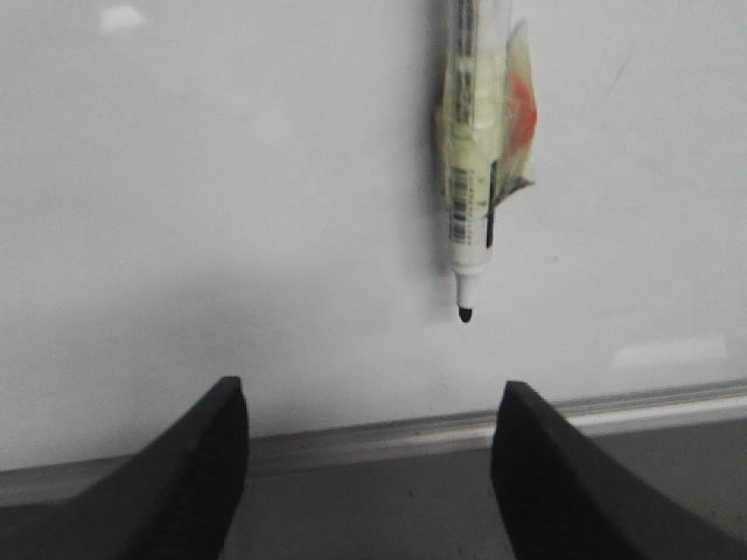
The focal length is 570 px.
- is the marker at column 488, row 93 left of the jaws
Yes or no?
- no
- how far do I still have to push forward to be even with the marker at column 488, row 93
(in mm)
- 57 mm
